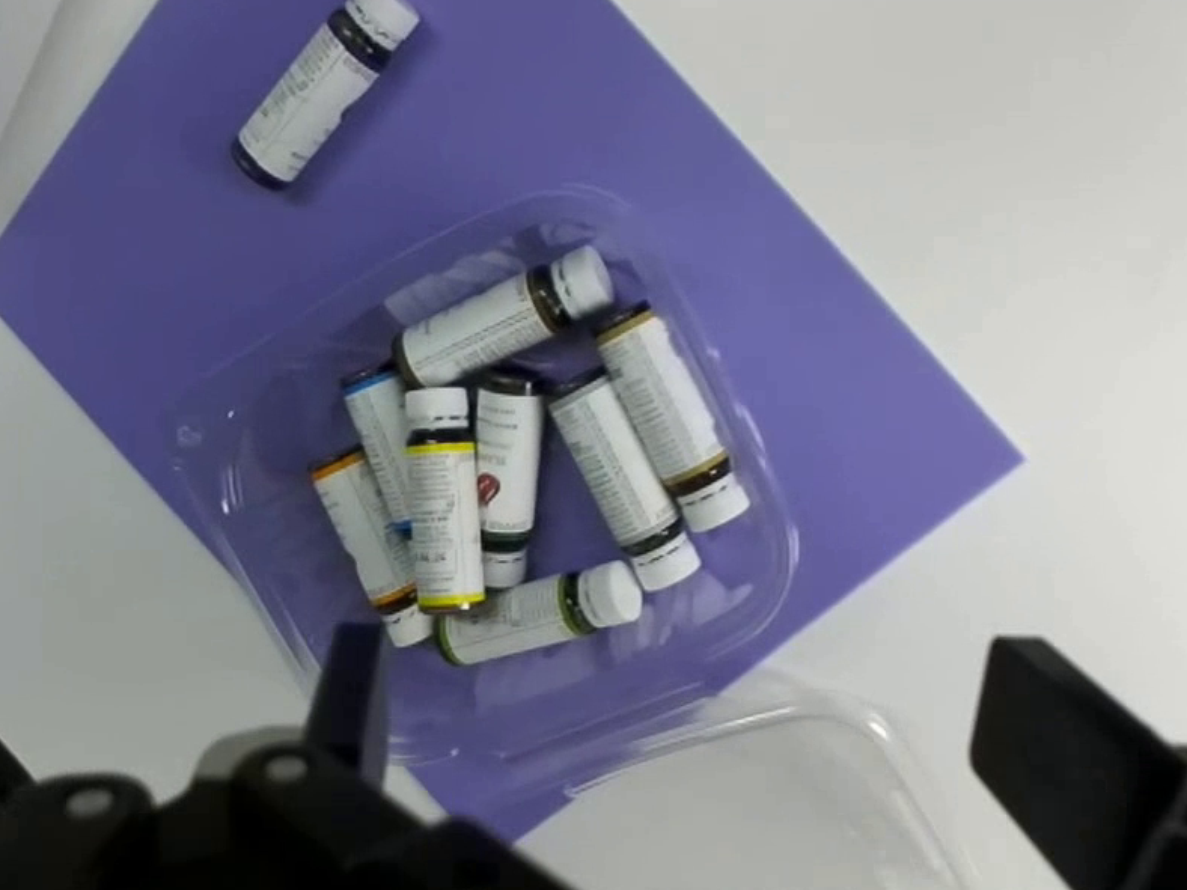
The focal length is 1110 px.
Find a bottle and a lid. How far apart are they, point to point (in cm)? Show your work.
Bottle: at (512, 316), depth ~ 37.2 cm
Lid: at (606, 585), depth ~ 37.9 cm
Offset in the image plane ~ 9.6 cm
Depth offset = 37.9 - 37.2 = 0.7 cm
Distance = sqrt(offset in the image plane**2 + depth offset**2) = sqrt(9.6**2 + 0.7**2) = 9.6 cm
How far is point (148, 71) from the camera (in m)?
0.41
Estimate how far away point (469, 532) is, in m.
0.39
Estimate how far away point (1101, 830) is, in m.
0.13
